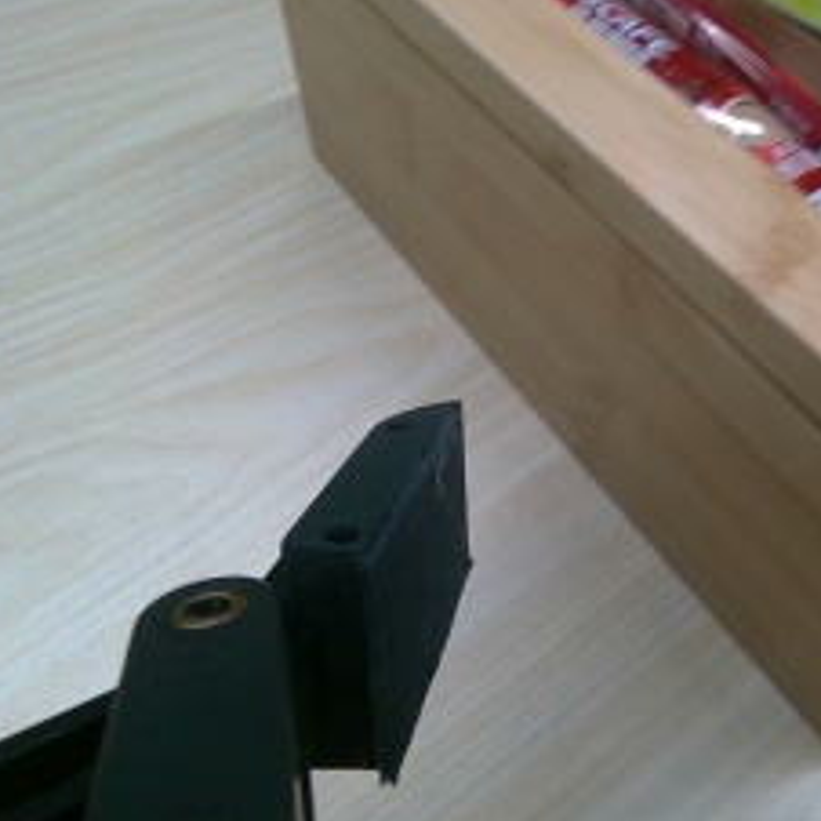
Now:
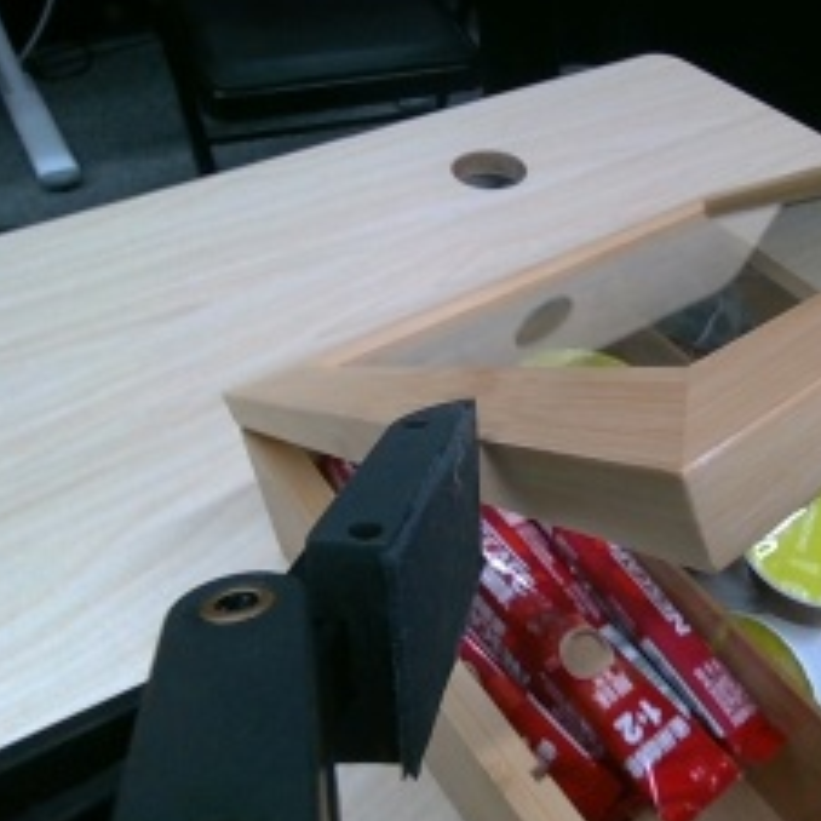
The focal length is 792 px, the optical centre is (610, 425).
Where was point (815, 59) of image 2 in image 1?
out of view
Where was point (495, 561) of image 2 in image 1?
[620, 26]
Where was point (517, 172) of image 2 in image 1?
out of view
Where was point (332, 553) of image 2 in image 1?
on the gripper
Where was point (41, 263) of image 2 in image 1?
out of view
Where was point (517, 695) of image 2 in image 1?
hidden
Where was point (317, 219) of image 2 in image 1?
out of view
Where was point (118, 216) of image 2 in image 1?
out of view
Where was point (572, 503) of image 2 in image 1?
moved
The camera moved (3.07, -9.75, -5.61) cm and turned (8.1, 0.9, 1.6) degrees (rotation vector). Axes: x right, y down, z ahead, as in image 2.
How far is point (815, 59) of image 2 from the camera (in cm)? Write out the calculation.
Match in image 1: out of view, so can't triangulate
Depth by eye ≈ 114.6 cm
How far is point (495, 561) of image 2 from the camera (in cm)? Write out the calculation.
Match in image 1: (620, 26)
Lens distortion: small
Without the rotation = (620, 26) rotated by (-8.1, -0.9, -1.6) degrees = (598, 158)
Parallax in y = 158 − 561 = -403 px
Pixels from centre = 158 − 425 = -267 px
Depth = (focal length × move down − pixels from centre × move ahead) / parallax = (792 × (-9.75) − (-267) × (-5.61)) / (-403) = (-7722 − 1497.87) / (-403) = -9219.87 / (-403) = 22.9 cm
